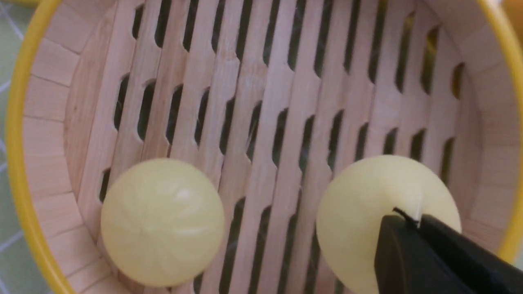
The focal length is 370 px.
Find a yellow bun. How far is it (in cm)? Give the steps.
Pixel: (162, 208)
Edges: (106, 247), (219, 197)
Apparent size = √((219 - 106)² + (247 - 197)²) = 124 px
Physical size ≈ 5.2 cm
Distance from the camera = focal length × physical size / apparent size = 370 × 5.2 / 124 = 15.5 cm
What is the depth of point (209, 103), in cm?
19.0
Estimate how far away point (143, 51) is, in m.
0.193
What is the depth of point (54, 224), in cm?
16.1
